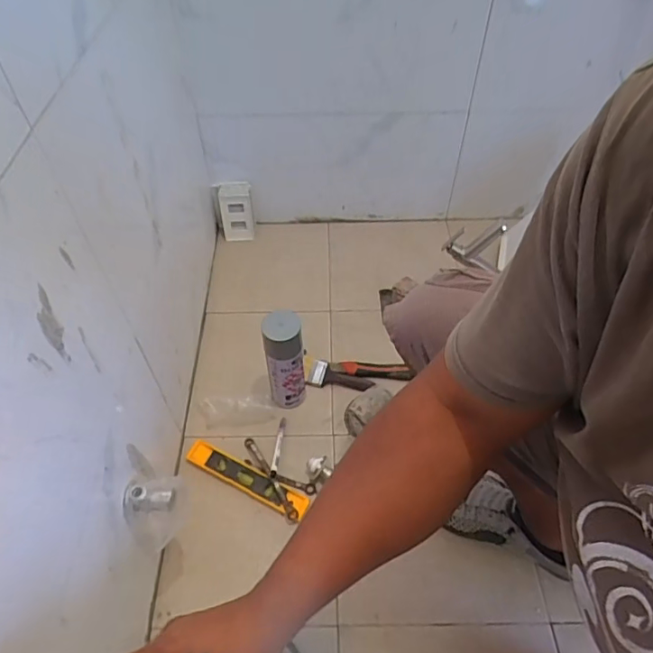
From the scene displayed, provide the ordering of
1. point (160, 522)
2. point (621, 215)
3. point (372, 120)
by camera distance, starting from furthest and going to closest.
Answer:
point (372, 120), point (160, 522), point (621, 215)

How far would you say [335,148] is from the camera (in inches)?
45.19

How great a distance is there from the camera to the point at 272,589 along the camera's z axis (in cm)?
38.7

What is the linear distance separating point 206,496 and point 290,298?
50.3 centimetres

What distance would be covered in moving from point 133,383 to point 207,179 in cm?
71.1

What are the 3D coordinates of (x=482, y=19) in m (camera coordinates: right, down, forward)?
(0.346, -0.679, 1.115)

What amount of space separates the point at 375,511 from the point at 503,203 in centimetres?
105.1

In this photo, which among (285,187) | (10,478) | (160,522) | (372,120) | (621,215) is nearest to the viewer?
(621,215)

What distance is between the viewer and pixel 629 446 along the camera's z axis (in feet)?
0.895

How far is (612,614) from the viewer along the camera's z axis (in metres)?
0.319

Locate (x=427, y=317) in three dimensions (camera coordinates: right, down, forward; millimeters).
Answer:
(113, -10, 566)

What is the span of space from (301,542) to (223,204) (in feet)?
3.154

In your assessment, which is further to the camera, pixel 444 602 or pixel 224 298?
pixel 224 298

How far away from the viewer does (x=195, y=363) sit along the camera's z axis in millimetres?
990

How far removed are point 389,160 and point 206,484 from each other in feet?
2.663

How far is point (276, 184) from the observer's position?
3.951 ft

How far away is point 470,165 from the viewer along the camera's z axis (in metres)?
1.204

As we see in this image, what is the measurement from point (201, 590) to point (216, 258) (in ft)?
2.425

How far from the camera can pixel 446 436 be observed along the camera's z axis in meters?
0.383

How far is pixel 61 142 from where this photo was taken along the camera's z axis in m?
1.025

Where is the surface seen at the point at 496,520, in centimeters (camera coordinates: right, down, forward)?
(24.8, 28.3, 73.4)

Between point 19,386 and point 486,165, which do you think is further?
point 486,165

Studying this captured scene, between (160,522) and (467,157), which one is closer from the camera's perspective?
(160,522)
